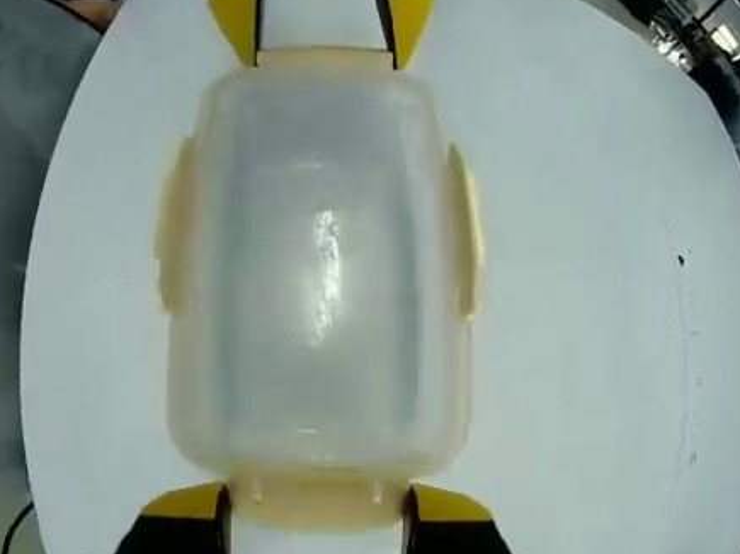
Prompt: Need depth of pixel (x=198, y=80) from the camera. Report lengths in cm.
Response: Approx. 22.3 cm

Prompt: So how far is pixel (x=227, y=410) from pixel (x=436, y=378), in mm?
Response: Approx. 109 mm

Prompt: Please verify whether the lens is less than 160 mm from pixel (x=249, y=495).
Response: Yep

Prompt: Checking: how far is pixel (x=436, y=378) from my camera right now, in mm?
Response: Approx. 186 mm

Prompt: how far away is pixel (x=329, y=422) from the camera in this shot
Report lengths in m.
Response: Approx. 0.149 m

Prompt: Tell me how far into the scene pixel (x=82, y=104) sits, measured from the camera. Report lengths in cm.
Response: Approx. 20.3 cm

